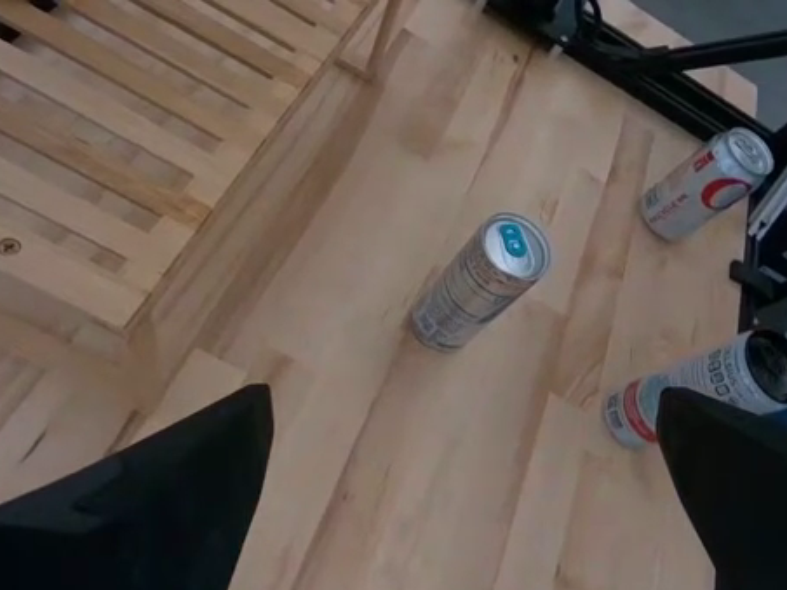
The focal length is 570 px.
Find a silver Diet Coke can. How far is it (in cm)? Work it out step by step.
Position in the image: (726, 167)
Endpoints: (687, 160), (725, 208)
Apparent span = sqrt((725 - 687)**2 + (208 - 160)**2) = 61 px
Real span ~ 6.0 cm
Distance = focal length * real span / apparent span = 570 * 6.0 / 61 = 56.1 cm
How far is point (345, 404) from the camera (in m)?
0.428
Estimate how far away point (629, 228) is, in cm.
61.8
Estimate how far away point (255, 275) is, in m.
0.442
